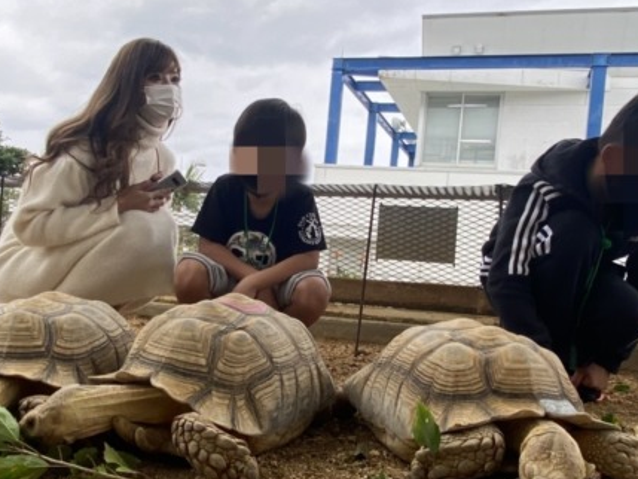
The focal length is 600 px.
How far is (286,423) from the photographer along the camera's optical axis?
1.62 m

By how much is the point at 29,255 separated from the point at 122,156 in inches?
23.5

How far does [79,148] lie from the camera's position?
2.48 meters

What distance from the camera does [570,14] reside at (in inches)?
604

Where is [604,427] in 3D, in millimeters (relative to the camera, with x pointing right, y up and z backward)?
(703, -465, -1490)

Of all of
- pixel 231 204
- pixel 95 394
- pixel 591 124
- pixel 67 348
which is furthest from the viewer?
pixel 591 124

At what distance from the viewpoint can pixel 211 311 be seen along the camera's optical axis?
169cm

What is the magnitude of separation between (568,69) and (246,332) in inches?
555

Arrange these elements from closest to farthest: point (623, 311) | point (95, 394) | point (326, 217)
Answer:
point (95, 394) < point (623, 311) < point (326, 217)

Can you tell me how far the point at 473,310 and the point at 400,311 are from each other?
47cm

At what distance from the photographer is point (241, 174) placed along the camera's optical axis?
2.50 m

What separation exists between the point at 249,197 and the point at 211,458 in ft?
4.76

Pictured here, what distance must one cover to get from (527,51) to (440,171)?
4.48 metres

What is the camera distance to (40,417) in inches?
52.4

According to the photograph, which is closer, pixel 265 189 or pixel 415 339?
pixel 415 339

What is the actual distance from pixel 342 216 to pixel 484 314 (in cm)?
120

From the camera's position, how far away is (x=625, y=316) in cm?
220

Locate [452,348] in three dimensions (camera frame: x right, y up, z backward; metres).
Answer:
(0.36, -0.30, -1.62)

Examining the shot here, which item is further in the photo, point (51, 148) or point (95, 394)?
point (51, 148)

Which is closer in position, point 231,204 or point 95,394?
point 95,394

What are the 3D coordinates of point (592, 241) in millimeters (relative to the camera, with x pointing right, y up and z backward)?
(971, -9, -2164)

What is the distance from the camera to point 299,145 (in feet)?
7.97

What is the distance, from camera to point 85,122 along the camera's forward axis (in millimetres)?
2487
